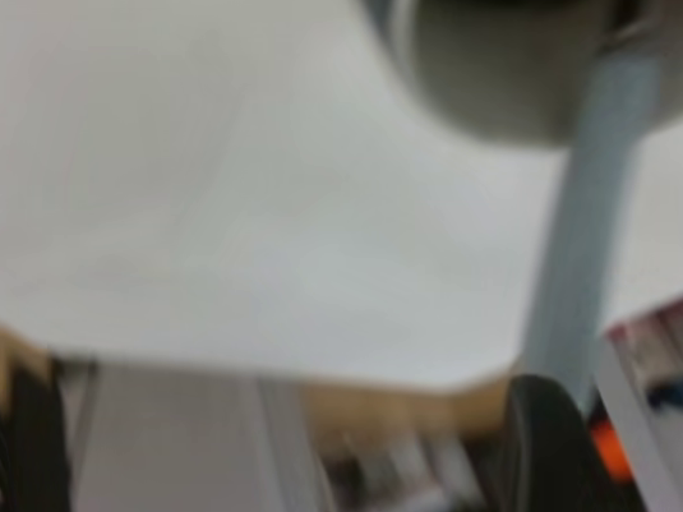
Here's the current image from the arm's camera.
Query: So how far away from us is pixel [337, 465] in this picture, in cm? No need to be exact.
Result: 475 centimeters
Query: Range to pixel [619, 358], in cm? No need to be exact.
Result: 140 centimeters
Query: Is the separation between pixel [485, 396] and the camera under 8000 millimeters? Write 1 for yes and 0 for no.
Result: 1
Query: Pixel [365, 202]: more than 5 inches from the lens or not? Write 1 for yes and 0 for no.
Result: 1
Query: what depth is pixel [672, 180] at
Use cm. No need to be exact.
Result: 39 centimeters
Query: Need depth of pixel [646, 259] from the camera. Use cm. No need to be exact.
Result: 49 centimeters
